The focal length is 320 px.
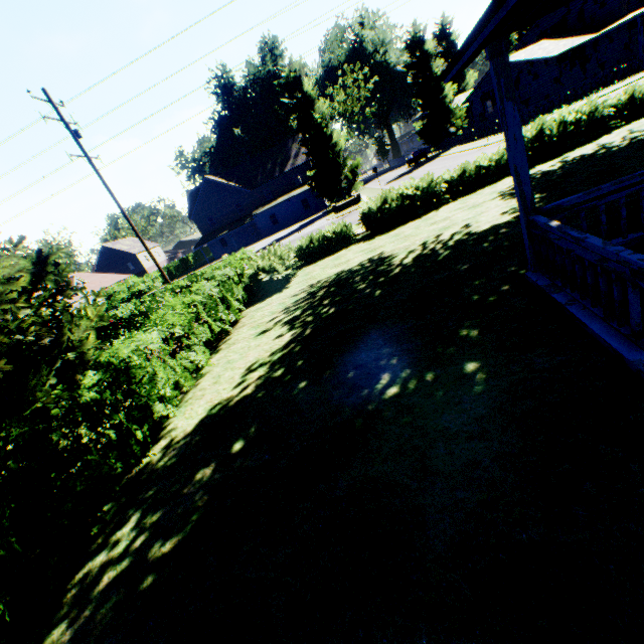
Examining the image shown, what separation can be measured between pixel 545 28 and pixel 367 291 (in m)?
53.0

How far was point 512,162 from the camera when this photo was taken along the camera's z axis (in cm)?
488

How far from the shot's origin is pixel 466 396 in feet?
13.1

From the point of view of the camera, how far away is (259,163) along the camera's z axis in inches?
1989

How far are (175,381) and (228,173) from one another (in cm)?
5265

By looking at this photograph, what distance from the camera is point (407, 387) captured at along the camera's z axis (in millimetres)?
4598

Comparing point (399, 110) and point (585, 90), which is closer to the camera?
point (585, 90)

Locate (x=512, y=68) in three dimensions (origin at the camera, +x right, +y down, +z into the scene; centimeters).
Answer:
(2082, -2763, 3516)

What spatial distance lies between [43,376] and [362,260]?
960 cm

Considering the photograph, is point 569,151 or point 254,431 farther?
point 569,151

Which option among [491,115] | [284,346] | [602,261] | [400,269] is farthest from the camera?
[491,115]

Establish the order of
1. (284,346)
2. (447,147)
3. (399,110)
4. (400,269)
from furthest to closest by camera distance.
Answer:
(399,110) > (447,147) > (400,269) > (284,346)

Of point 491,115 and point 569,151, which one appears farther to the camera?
point 491,115

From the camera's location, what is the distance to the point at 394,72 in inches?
2648

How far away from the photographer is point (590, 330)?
387 centimetres

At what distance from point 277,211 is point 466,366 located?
44.7m

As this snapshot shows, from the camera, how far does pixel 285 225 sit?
46062 mm

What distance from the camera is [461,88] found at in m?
66.2

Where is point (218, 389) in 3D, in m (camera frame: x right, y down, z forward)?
(-2.33, 1.53, 7.27)

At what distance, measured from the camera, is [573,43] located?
32.2m

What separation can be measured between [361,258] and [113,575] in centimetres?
1082

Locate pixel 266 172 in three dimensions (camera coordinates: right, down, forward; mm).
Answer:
(-8504, -22754, 49031)

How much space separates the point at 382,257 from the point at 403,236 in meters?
1.94
